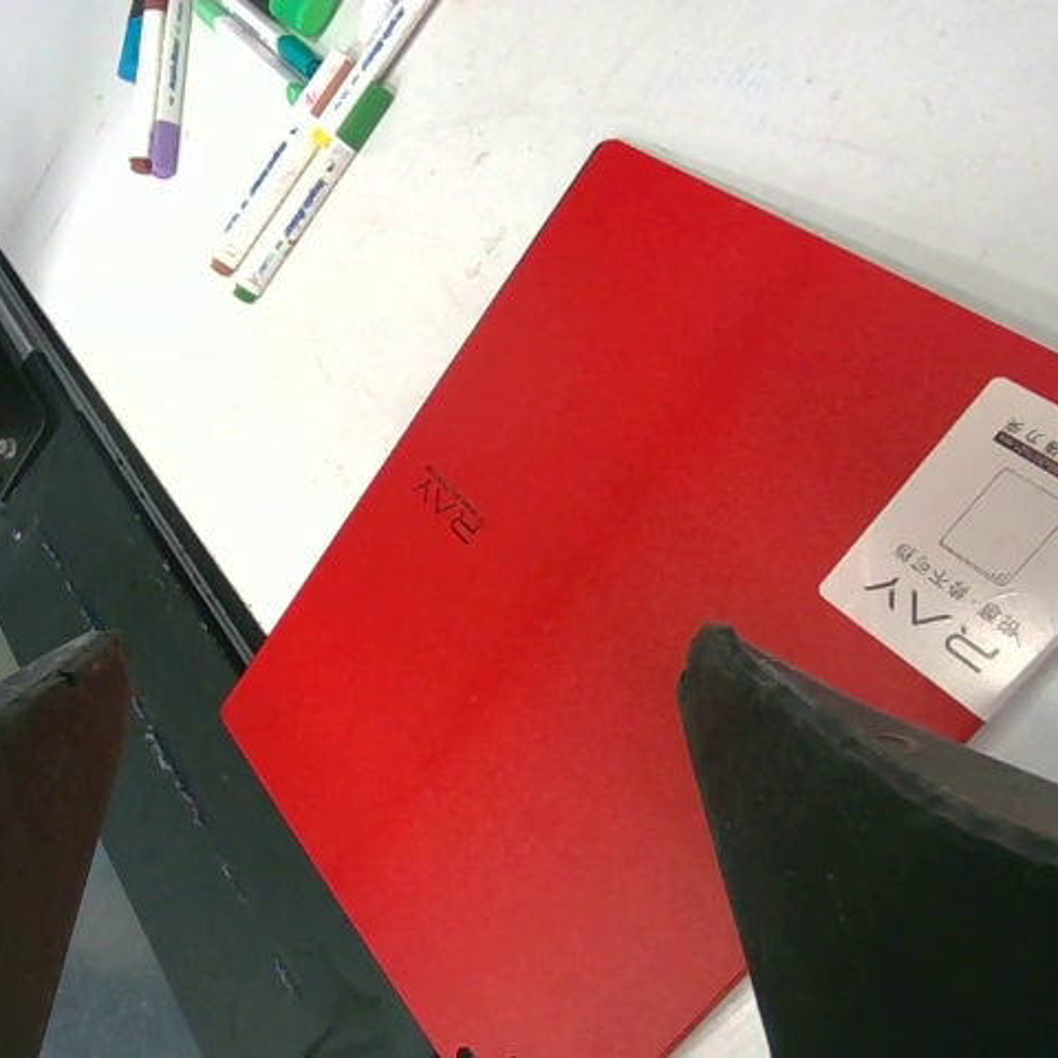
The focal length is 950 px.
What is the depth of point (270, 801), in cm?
43.1
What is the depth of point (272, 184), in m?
0.485
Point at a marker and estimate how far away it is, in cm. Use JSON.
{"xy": [289, 159], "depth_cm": 47.8}
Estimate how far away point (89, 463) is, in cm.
54.7
